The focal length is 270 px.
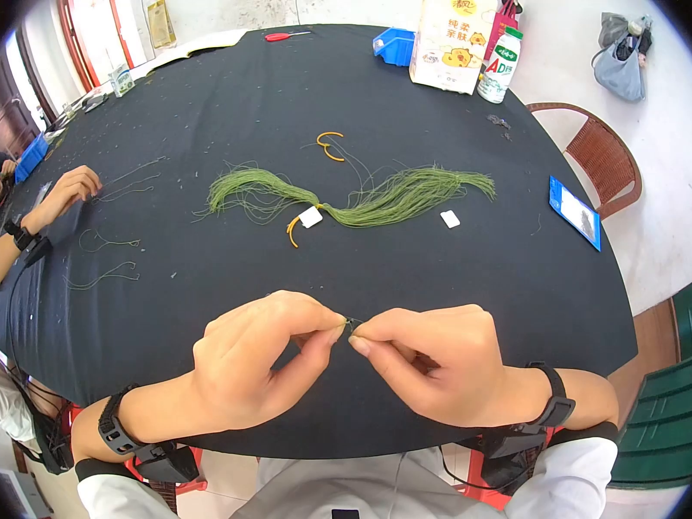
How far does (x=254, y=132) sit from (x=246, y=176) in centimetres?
10.0

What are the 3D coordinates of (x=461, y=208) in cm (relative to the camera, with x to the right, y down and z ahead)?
(14.1, -6.3, 30.0)

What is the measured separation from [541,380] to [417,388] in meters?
0.120

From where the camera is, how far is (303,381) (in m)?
0.130

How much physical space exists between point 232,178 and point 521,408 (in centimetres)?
36.6

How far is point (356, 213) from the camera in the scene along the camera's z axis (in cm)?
28.1

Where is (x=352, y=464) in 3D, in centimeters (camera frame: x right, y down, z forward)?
(0.9, 28.3, 28.7)

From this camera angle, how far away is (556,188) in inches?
13.18

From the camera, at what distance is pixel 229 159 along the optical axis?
12.24 inches

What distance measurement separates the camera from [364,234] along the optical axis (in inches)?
10.70

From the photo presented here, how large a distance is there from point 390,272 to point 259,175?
190mm

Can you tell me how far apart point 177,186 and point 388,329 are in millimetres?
314

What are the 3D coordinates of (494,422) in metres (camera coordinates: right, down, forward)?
(0.090, 0.097, 0.119)

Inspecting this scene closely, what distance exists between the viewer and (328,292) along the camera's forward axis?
0.242 meters

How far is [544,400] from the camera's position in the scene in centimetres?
14.0

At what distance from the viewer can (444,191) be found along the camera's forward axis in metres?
0.308

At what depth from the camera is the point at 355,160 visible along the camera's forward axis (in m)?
0.318
